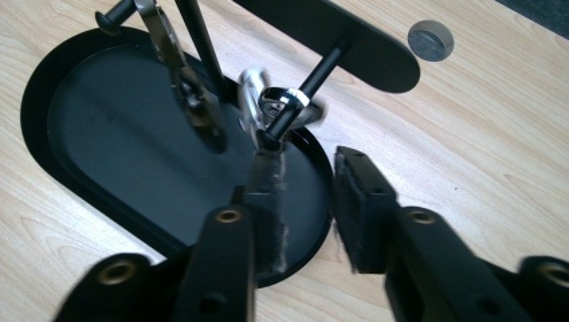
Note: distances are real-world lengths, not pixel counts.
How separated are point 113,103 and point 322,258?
24.7 cm

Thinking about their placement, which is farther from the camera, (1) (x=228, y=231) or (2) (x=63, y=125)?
(2) (x=63, y=125)

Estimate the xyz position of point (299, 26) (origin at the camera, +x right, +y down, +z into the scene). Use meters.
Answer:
(0.005, -0.044, 0.095)

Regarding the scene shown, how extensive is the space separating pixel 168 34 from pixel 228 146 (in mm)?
172

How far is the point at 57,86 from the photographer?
28.2 cm

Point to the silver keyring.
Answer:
[265, 108]

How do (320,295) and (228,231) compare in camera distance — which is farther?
(320,295)

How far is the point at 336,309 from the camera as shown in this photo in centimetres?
25.3

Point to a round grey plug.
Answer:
(431, 39)

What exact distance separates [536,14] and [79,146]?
1.740ft

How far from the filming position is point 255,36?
0.301m

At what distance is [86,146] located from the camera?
27.4cm

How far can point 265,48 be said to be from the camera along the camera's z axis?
0.299 m

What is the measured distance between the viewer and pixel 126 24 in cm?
29.9

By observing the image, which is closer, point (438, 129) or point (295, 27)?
point (295, 27)

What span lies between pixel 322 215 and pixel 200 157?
12.5cm

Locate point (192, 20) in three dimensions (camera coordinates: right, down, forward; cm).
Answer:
(-5.4, -8.3, 17.2)

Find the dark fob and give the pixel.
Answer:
(195, 108)

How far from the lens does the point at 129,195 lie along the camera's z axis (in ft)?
0.874

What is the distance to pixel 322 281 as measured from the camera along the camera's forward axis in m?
0.258
